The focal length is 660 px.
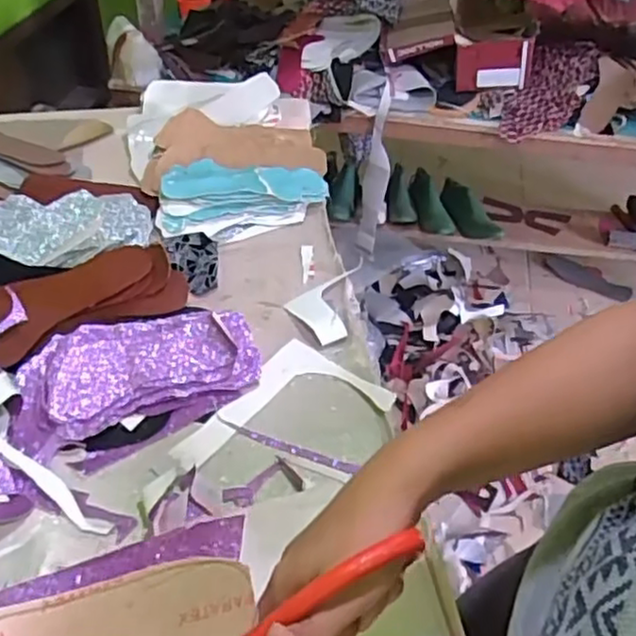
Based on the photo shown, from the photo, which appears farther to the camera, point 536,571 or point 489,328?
point 489,328

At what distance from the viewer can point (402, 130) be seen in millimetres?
1253

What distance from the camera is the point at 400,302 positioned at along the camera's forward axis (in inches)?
69.09

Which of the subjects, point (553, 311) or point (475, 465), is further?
point (553, 311)

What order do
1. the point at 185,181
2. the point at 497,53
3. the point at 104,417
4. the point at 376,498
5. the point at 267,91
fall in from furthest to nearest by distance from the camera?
1. the point at 497,53
2. the point at 267,91
3. the point at 185,181
4. the point at 104,417
5. the point at 376,498

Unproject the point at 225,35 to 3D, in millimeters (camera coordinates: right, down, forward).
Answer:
(-184, -559, 1238)

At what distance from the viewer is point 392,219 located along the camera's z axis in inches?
61.45

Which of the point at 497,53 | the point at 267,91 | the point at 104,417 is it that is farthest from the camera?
the point at 497,53

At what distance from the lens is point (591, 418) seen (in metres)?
0.40

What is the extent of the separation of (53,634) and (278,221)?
53.0cm

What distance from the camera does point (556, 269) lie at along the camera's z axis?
72.90 inches

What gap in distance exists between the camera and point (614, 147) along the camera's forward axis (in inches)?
47.18

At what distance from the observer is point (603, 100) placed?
120.7cm

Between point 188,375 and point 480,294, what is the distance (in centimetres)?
129.6

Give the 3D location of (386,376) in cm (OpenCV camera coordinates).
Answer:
(16.2, 12.8, 159.9)

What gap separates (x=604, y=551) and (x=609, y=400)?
0.273 ft

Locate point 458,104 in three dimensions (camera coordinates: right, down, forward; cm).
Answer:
(27.8, -42.3, 124.8)

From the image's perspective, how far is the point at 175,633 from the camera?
14.22 inches

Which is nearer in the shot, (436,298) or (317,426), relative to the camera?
(317,426)

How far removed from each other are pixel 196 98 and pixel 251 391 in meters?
0.48

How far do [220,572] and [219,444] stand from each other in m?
0.24

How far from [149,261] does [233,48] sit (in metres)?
0.72

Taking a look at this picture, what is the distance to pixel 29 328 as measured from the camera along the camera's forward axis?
0.64 m
